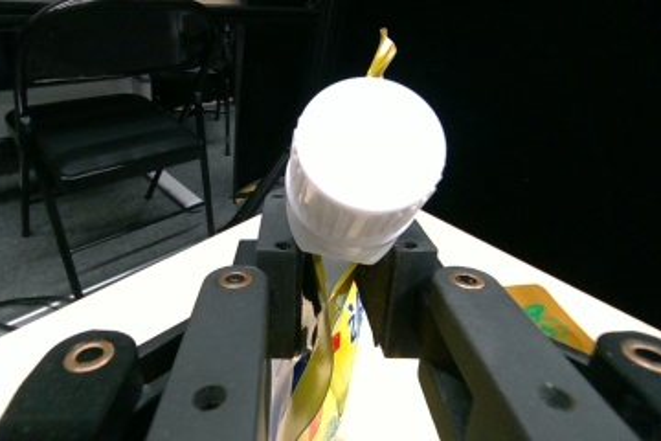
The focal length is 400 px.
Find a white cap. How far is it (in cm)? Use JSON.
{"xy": [368, 153], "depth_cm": 6.6}
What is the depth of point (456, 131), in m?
1.054
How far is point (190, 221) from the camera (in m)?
1.451
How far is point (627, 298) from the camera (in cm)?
89.2
